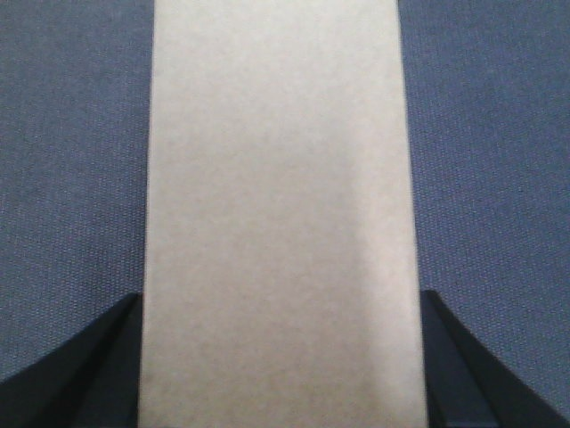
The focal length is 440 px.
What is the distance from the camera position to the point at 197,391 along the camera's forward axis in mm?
78

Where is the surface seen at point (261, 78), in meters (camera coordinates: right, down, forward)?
(-0.004, -0.024, 0.090)

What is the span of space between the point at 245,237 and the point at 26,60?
0.245 metres

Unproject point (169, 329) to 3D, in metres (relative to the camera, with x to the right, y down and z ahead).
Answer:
(-0.020, 0.024, 0.080)

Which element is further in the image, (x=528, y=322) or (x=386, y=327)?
(x=528, y=322)

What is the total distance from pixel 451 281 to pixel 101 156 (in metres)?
0.199

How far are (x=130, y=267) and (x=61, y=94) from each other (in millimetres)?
110

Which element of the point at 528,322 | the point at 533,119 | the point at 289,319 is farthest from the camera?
the point at 533,119

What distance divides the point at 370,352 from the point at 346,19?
0.067m

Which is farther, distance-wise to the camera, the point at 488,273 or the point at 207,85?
the point at 488,273

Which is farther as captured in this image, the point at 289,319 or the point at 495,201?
the point at 495,201

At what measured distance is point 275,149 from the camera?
8.7 centimetres

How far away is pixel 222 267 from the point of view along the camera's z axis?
0.083m

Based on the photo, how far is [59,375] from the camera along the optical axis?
0.076 m

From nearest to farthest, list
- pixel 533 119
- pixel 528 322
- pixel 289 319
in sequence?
pixel 289 319
pixel 528 322
pixel 533 119

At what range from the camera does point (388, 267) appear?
0.083m

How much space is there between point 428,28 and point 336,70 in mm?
203

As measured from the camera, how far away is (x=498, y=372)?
0.272ft

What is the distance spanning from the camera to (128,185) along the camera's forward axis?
0.241 metres

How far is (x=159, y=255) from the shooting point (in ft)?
0.274

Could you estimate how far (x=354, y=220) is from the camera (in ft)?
0.278

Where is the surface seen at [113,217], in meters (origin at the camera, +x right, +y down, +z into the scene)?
(-0.089, 0.011, 0.237)

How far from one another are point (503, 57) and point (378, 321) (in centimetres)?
23.5
